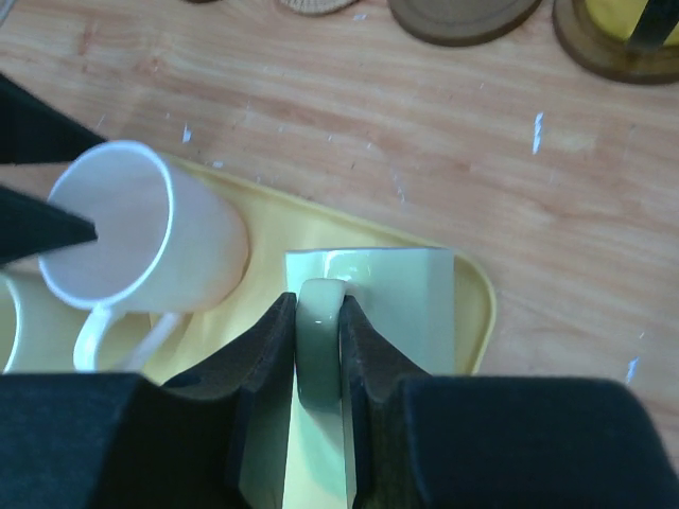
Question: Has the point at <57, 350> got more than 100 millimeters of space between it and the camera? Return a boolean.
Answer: True

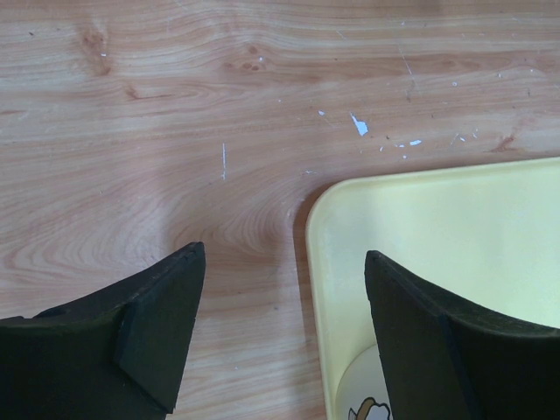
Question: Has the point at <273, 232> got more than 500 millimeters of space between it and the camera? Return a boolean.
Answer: False

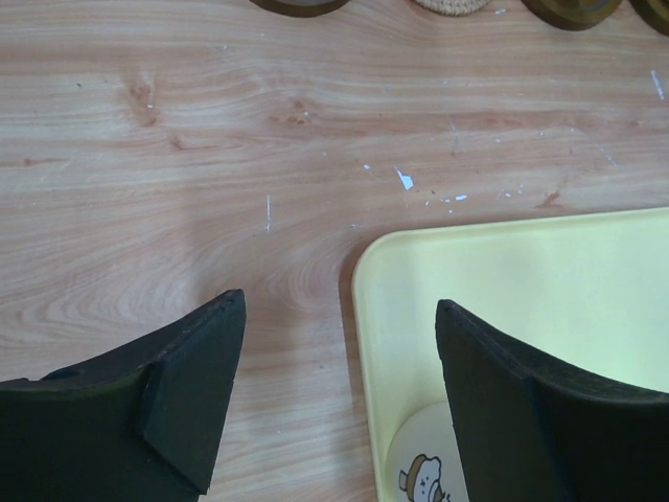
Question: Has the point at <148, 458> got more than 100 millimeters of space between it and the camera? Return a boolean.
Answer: False

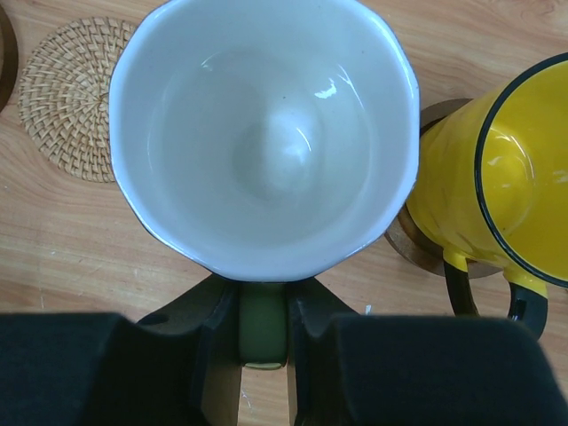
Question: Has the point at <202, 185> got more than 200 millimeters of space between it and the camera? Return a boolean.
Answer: False

